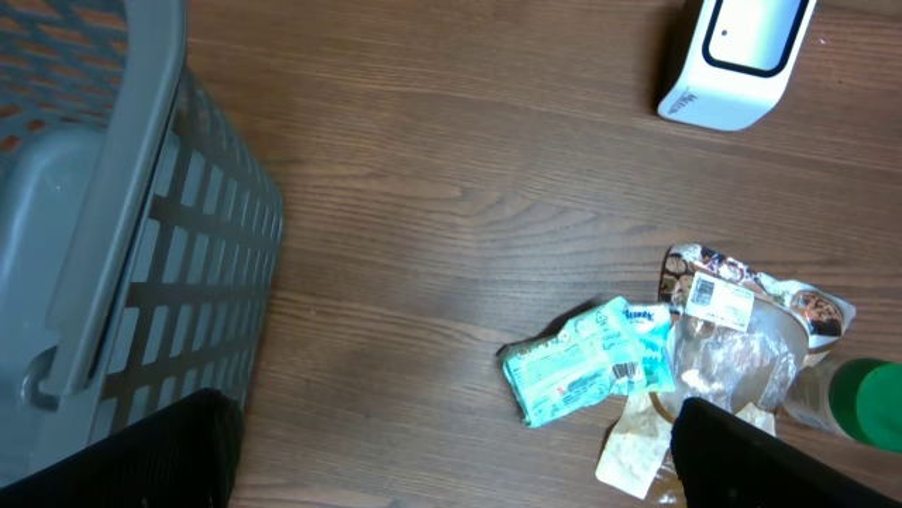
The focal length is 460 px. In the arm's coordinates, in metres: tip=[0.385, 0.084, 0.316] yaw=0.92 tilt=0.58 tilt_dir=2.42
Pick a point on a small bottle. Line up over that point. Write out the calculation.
Small bottle: pixel (843, 395)
Where the gripper would land: (434, 334)
Offset right in the image ~ 0.318 m
Offset up in the image ~ -0.041 m
Image right, in the arm's axes = (cos(yaw), sin(yaw)) = (cos(0.92), sin(0.92)) = (0.606, 0.796)
Image up, in the arm's axes = (-sin(yaw), cos(yaw)) = (-0.796, 0.606)
Move = offset right * image right + offset up * image up = 0.318 * (0.606, 0.796) + (-0.041) * (-0.796, 0.606) = (0.225, 0.228) m
Target = tip + move = (0.385, 0.084) + (0.225, 0.228) = (0.610, 0.312) m
Distance to move = sqrt(0.225**2 + 0.228**2) = 0.320 m
Lined up to begin with (within 0.02 m)? 0.320 >= 0.02, so no
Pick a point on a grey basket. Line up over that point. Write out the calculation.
Grey basket: pixel (143, 199)
Where the gripper would land: (434, 334)
Offset right in the image ~ -0.101 m
Offset up in the image ~ 0.057 m
Image right, in the arm's axes = (cos(yaw), sin(yaw)) = (cos(0.92), sin(0.92)) = (0.606, 0.796)
Image up, in the arm's axes = (-sin(yaw), cos(yaw)) = (-0.796, 0.606)
Move = offset right * image right + offset up * image up = -0.101 * (0.606, 0.796) + 0.057 * (-0.796, 0.606) = (-0.107, -0.046) m
Target = tip + move = (0.385, 0.084) + (-0.107, -0.046) = (0.278, 0.038) m
Distance to move = sqrt((-0.107)**2 + (-0.046)**2) = 0.116 m
Lined up to begin with (within 0.02 m)? 0.116 >= 0.02, so no
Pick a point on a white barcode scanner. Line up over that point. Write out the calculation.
White barcode scanner: pixel (737, 44)
Where the gripper would land: (434, 334)
Offset right in the image ~ 0.247 m
Offset up in the image ~ 0.243 m
Image right, in the arm's axes = (cos(yaw), sin(yaw)) = (cos(0.92), sin(0.92)) = (0.606, 0.796)
Image up, in the arm's axes = (-sin(yaw), cos(yaw)) = (-0.796, 0.606)
Move = offset right * image right + offset up * image up = 0.247 * (0.606, 0.796) + 0.243 * (-0.796, 0.606) = (-0.044, 0.344) m
Target = tip + move = (0.385, 0.084) + (-0.044, 0.344) = (0.341, 0.428) m
Distance to move = sqrt((-0.044)**2 + 0.344**2) = 0.347 m
Lined up to begin with (within 0.02 m)? 0.347 >= 0.02, so no
